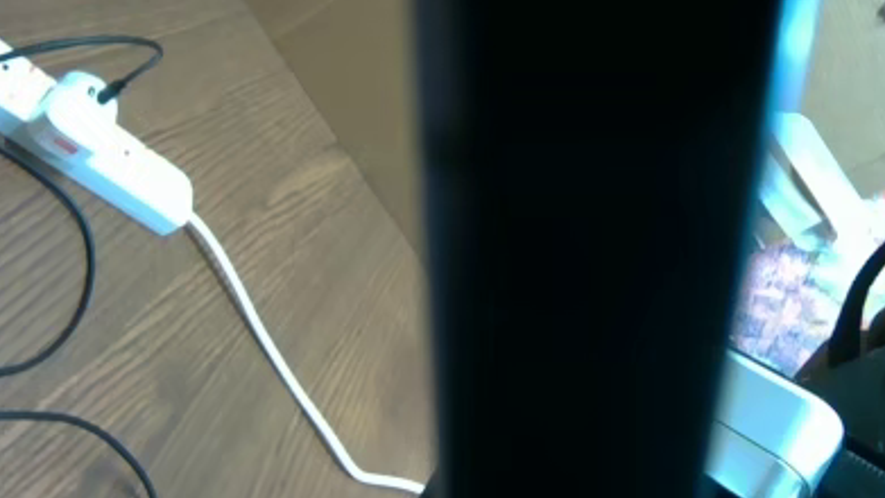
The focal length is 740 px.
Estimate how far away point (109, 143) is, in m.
0.60
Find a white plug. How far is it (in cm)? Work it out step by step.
Position in the image: (46, 112)
Edge pixels: (55, 166), (96, 101)
Size in the image = √((96 - 55)² + (166 - 101)²) = 77 px
Real size ≈ 5.8 cm
Distance from the camera = focal length × real size / size in the image = 740 × 5.8 / 77 = 55.7 cm
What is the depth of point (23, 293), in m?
0.50
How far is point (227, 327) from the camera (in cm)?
66.3
